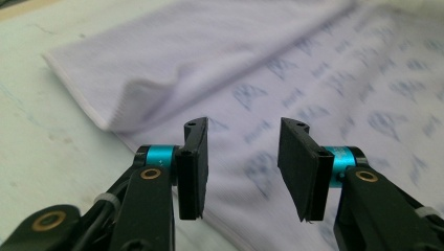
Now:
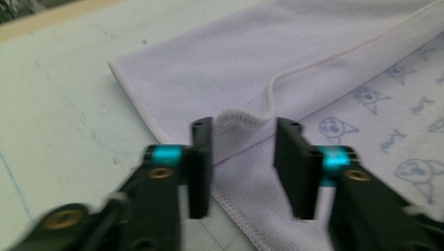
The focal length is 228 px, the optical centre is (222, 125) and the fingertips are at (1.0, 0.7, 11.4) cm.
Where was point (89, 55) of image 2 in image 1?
[27, 51]
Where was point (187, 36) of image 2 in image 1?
[122, 28]
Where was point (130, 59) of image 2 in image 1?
[63, 49]
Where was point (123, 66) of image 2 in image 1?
[55, 56]
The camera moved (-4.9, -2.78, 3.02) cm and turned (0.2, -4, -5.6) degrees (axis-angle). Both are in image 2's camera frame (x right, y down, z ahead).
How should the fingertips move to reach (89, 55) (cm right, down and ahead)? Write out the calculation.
In image 1: (27, 51)
Lens distortion: small
Corrected for the turn = (27, 51) rotated by (-0.2, 4, 5.6) degrees = (61, 39)
Disparity in x = 61 - 89 = -28 px
Pixels from centre = 61 - 222 = -161 px
Depth = (focal length * move right - pixels from centre * move ahead) / disparity = (228 * (-4.9) - (-161) * 3.02) / (-28) = (-1117.2 - (-486.22)) / (-28) = -630.98 / (-28) = 22.5 cm
Right of the camera = (x - centre x) * depth / focal length = (89 - 222) * 22.5 / 228 = -13.1 cm
Down from the camera = (y - centre y) * depth / focal length = (55 - 125) * 22.5 / 228 = -6.9 cm
Offset = (right, down, depth) - fingertips = (-13.1, -6.9, 22.5) - (1.0, 0.7, 11.4) = (-14.1, -7.6, 11.1) cm
Would closing now pinch that exact spot? no
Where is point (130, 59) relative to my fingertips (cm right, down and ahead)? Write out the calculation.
In image 1: (63, 49)
Lens distortion: small
Corrected for the turn = (63, 49) rotated by (-0.2, 4, 5.6) degrees = (93, 39)
Disparity in x = 93 - 130 = -37 px
Pixels from centre = 93 - 222 = -129 px
Depth = (focal length * move right - pixels from centre * move ahead) / disparity = (228 * (-4.9) - (-129) * 3.02) / (-37) = (-1117.2 - (-389.58)) / (-37) = -727.62 / (-37) = 19.7 cm
Right of the camera = (x - centre x) * depth / focal length = (130 - 222) * 19.7 / 228 = -7.9 cm
Down from the camera = (y - centre y) * depth / focal length = (59 - 125) * 19.7 / 228 = -5.7 cm
Offset = (right, down, depth) - fingertips = (-7.9, -5.7, 19.7) - (1.0, 0.7, 11.4) = (-8.9, -6.4, 8.3) cm
Would closing now pinch that exact spot? no
